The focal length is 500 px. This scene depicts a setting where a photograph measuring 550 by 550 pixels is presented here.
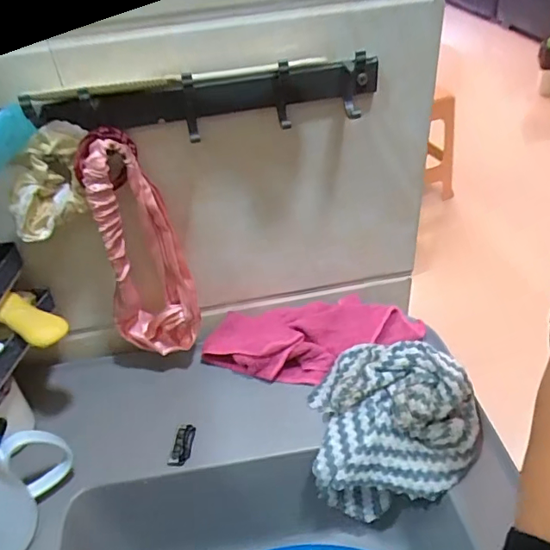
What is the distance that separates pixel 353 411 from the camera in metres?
0.469

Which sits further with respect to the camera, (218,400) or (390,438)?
(218,400)

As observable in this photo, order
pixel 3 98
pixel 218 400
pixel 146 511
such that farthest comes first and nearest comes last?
pixel 218 400 > pixel 146 511 > pixel 3 98

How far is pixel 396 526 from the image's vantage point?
20.91 inches

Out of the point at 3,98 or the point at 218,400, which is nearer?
the point at 3,98

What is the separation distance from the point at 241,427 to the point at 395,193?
0.283m

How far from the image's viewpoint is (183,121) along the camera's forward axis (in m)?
0.438

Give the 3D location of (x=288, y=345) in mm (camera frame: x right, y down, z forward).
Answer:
(14, 72, 515)

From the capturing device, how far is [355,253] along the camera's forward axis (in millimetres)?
564

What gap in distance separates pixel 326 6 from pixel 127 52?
0.169m

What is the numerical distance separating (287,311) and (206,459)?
0.179 metres

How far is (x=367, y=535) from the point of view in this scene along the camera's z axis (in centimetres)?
53.0

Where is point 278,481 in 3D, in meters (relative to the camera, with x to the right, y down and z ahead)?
(0.003, 0.199, 0.484)

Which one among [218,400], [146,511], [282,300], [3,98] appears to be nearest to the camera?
[3,98]

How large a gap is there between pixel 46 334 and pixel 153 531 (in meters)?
0.223

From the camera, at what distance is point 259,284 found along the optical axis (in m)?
0.565

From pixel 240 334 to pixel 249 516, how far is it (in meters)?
0.183

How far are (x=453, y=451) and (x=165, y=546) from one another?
0.296 meters

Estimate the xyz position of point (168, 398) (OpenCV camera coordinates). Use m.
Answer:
(-0.113, 0.131, 0.532)

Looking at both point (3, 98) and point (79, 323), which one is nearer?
point (3, 98)

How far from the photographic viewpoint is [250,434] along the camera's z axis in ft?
1.596

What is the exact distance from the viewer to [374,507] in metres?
0.494

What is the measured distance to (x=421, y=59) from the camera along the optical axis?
1.373 feet
